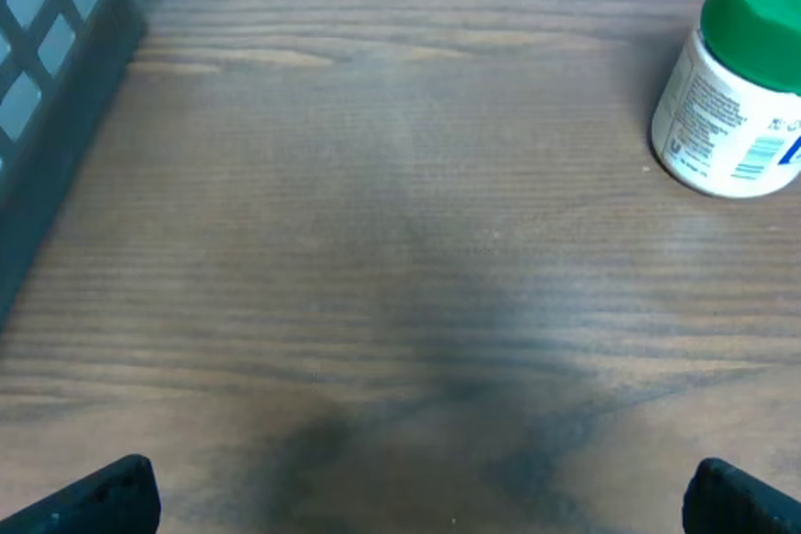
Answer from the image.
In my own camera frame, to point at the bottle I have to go up.
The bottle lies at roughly 178 mm from the camera.
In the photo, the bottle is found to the right of the gripper.
